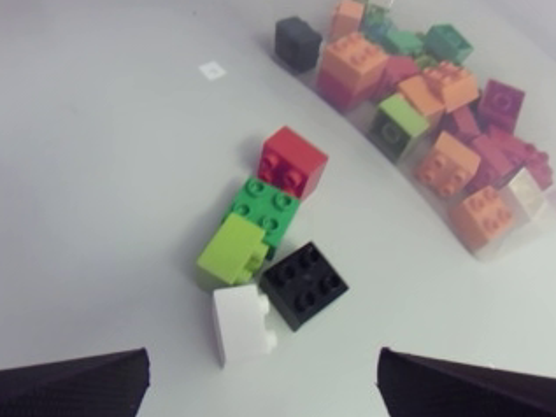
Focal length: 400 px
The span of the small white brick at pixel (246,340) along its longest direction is three centimetres.
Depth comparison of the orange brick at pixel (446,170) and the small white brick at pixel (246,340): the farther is the orange brick.
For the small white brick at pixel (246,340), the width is two centimetres.
